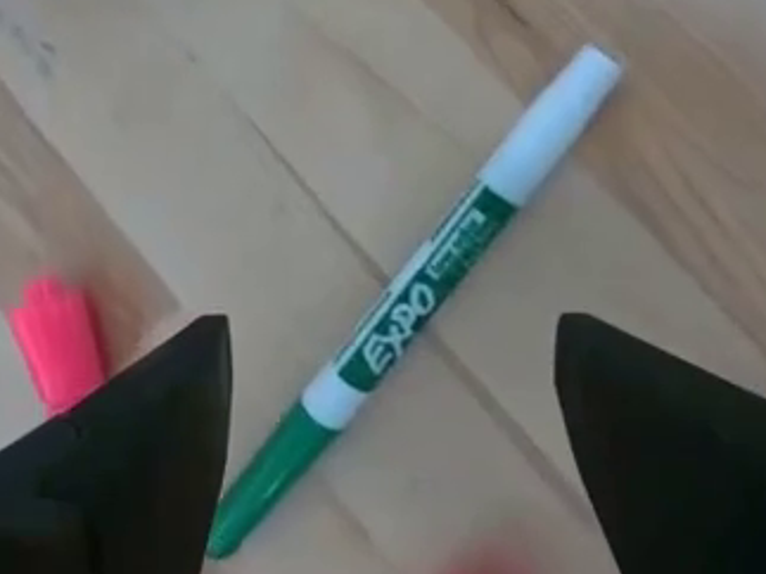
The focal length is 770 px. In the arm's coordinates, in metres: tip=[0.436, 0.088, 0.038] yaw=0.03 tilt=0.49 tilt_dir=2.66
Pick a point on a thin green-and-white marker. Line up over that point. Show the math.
Thin green-and-white marker: at (449, 262)
Spot straight below the gripper: (466, 281)
Offset right in the picture ~ -0.003 m
Offset up in the picture ~ 0.004 m
Picture right, in the arm's axes = (cos(yaw), sin(yaw)) = (cos(0.03), sin(0.03)) = (1.000, 0.030)
Picture up, in the arm's axes = (-sin(yaw), cos(yaw)) = (-0.030, 1.000)
Move = offset right * picture right + offset up * picture up = -0.003 * (1.000, 0.030) + 0.004 * (-0.030, 1.000) = (-0.003, 0.004) m
New position = tip + move = (0.436, 0.088) + (-0.003, 0.004) = (0.433, 0.092) m
Distance to move = sqrt((-0.003)**2 + 0.004**2) = 0.005 m
Lined up before moving (within 0.02 m)? 0.005 < 0.02, so yes
